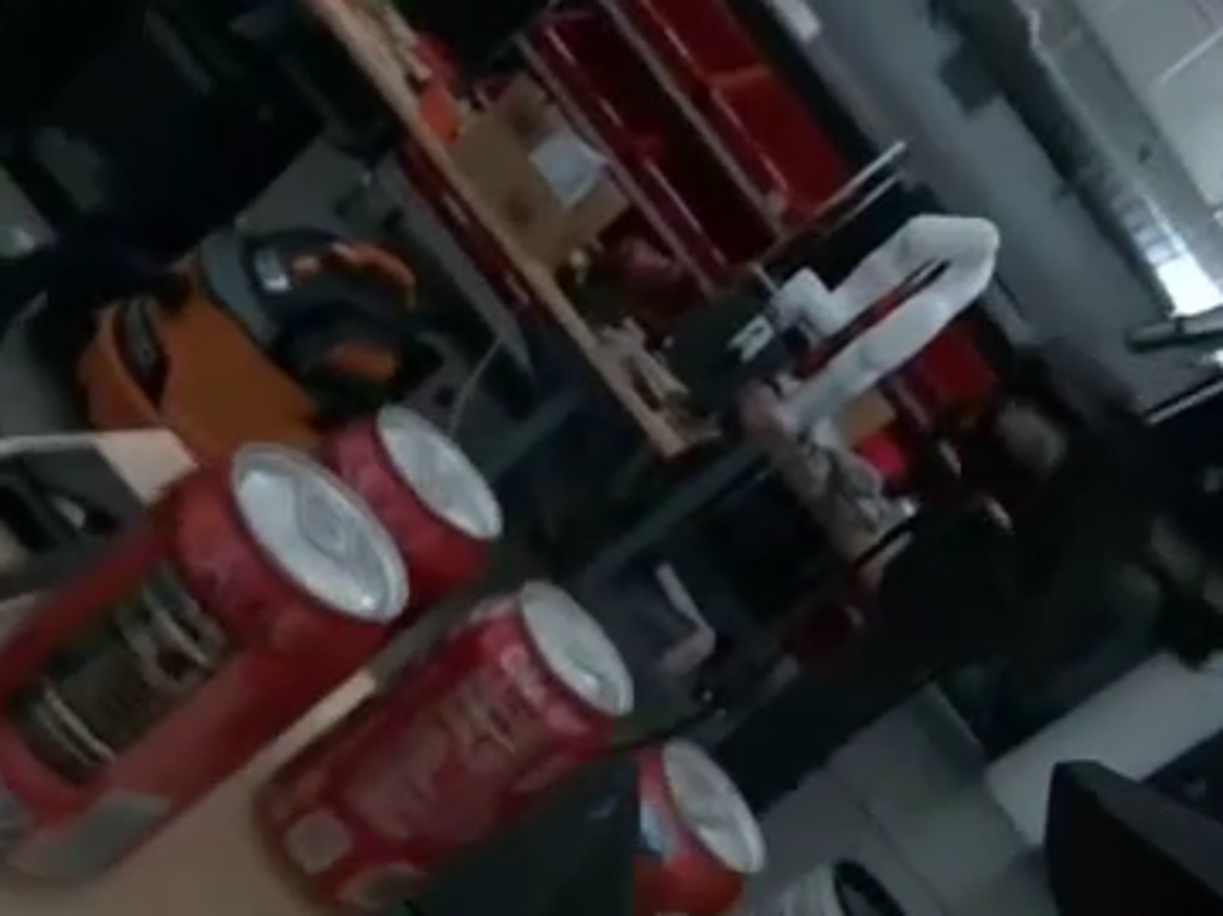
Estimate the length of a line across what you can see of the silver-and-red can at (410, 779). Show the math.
Actual size ≈ 12.8 cm
Edge pixels: (295, 867), (604, 632)
Size in pixels = √((604 - 295)² + (867 - 632)²) = 388 px
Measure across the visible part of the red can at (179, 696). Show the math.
Actual size ≈ 5.9 cm
Edge pixels: (77, 579), (240, 766)
Size in pixels = √((240 - 77)² + (766 - 579)²) = 248 px
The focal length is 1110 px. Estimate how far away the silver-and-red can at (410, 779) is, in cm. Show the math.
Distance = focal length · actual size / size in pixels = 1110 · 12.8 / 388 = 36.6 cm
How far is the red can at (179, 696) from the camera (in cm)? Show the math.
Distance = focal length · actual size / size in pixels = 1110 · 5.9 / 248 = 26.4 cm
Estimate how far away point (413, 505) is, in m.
0.344
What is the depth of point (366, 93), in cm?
264.0
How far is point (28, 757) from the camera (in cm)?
26.4
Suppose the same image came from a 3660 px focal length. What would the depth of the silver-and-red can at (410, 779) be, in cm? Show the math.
Distance = focal length · actual size / size in pixels = 3660 · 12.8 / 388 = 120.7 cm
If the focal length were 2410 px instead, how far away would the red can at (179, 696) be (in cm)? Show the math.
Distance = focal length · actual size / size in pixels = 2410 · 5.9 / 248 = 57.3 cm
